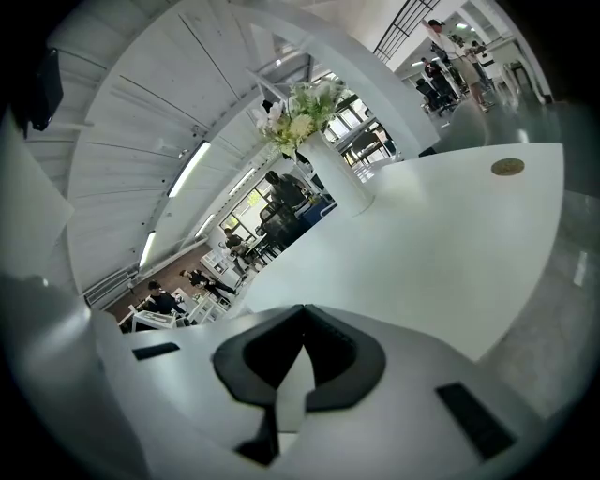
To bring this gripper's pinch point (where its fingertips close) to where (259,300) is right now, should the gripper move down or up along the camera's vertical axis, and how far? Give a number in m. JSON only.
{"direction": "down", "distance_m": 0.138}

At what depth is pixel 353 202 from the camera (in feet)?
1.144

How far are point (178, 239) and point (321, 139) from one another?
18.136 ft

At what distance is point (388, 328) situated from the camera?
11.8cm

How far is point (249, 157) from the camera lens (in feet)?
11.818

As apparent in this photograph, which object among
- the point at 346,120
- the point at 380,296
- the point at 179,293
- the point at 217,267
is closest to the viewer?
the point at 380,296

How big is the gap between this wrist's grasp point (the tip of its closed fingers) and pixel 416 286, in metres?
0.122

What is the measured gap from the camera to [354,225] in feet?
1.087

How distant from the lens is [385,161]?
1.215 metres

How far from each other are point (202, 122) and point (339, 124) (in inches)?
210.72

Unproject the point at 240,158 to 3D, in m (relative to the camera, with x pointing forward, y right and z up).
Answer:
(3.502, -1.847, 2.213)

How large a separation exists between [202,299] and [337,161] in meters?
2.917

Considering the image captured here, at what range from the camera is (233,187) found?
13.169 ft

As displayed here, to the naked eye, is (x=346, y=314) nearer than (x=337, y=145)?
Yes

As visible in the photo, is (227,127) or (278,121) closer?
(278,121)

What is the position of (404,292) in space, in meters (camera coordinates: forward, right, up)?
(0.126, 0.104, -0.059)

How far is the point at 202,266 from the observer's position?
13.486 ft

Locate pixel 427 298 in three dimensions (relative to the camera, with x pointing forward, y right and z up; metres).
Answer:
(0.103, 0.114, -0.058)

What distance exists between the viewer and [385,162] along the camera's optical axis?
3.934 feet

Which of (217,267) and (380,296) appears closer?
(380,296)

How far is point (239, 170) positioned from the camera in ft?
11.939

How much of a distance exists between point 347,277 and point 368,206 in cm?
22.3

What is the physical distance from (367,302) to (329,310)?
0.188 feet

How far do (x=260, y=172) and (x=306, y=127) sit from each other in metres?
4.568

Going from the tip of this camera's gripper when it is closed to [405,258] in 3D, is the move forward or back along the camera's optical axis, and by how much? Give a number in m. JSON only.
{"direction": "forward", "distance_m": 0.051}

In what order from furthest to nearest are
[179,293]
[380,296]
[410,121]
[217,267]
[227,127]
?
[217,267] → [179,293] → [227,127] → [410,121] → [380,296]

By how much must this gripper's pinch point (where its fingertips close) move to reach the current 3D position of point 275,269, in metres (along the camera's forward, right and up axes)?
(0.418, -0.109, -0.071)
